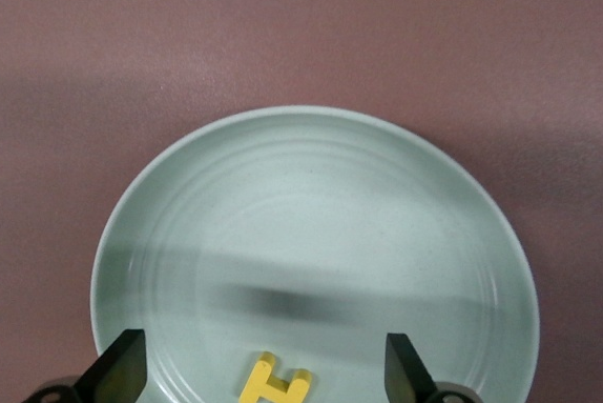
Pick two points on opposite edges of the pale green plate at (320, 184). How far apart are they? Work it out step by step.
True size ~ 19.0 cm
Opposite edges: (92, 276), (532, 276)
Size in the image = 532 - 92 = 440 px
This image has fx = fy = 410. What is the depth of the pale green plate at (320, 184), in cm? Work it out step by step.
Distance from the camera = focal length * true size / size in the image = 410 * 19.0 / 440 = 17.7 cm
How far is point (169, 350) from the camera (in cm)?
21.5
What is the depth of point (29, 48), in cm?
20.3
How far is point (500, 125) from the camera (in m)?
0.18
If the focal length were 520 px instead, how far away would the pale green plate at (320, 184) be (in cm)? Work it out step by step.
Distance from the camera = focal length * true size / size in the image = 520 * 19.0 / 440 = 22.5 cm
